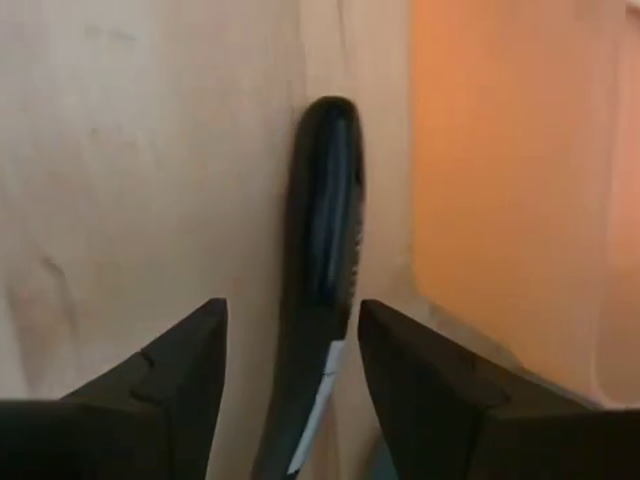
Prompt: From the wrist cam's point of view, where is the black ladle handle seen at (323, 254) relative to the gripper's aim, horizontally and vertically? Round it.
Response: 1 cm right, then 1 cm up

